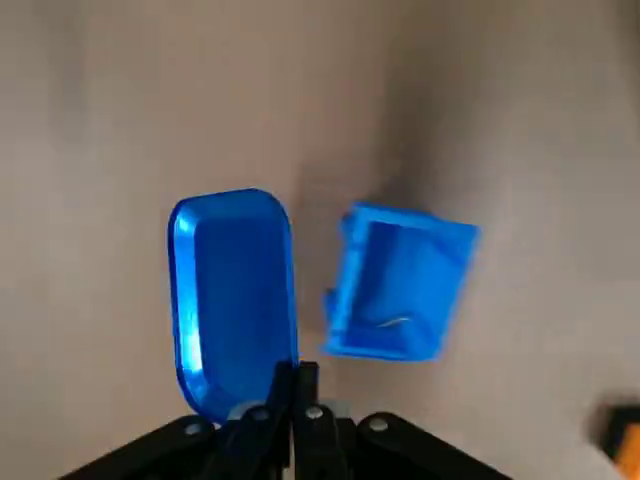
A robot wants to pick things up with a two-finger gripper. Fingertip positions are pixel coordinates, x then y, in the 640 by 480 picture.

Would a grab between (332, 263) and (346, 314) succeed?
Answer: No

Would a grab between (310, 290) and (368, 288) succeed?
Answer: Yes

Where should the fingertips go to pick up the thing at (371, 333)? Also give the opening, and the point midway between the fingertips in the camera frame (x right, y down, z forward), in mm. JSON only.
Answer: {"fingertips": [[324, 278], [358, 283]], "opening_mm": 34, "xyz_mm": [20, 39, 385]}

